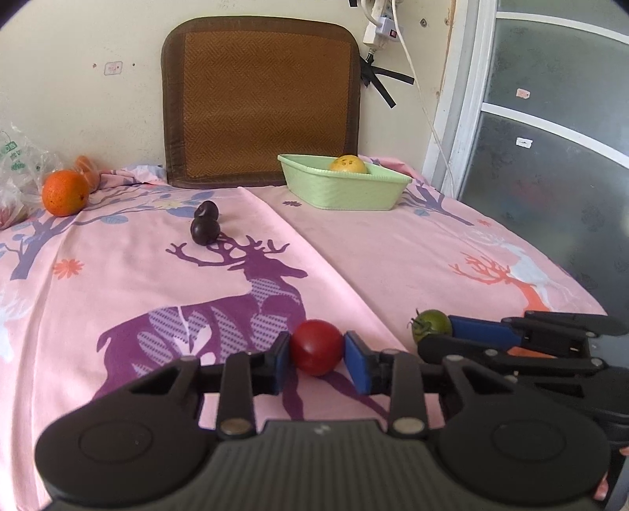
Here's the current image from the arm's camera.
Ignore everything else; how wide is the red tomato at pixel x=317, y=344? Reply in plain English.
The real width of the red tomato at pixel x=317, y=344 is roughly 2.7 centimeters.

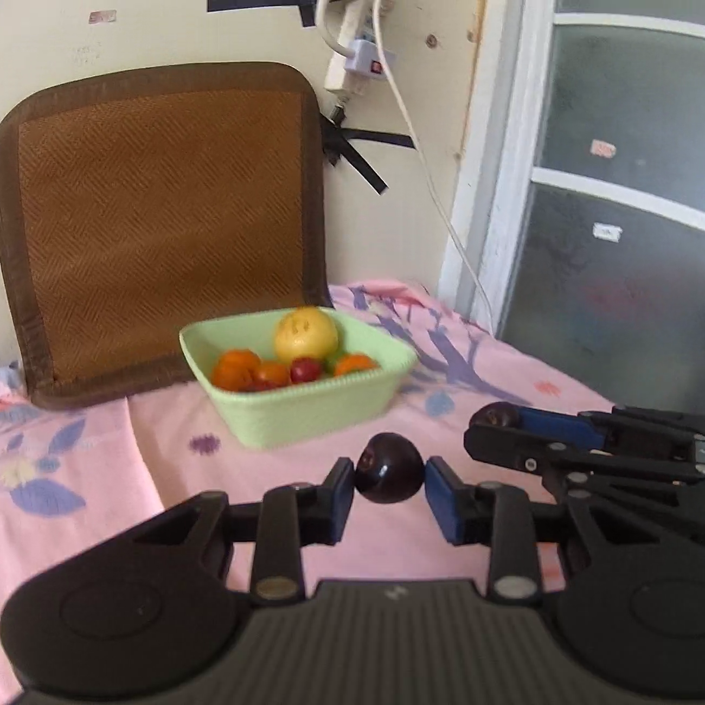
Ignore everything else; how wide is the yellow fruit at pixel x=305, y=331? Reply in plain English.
The real width of the yellow fruit at pixel x=305, y=331 is roughly 6.1 centimeters.

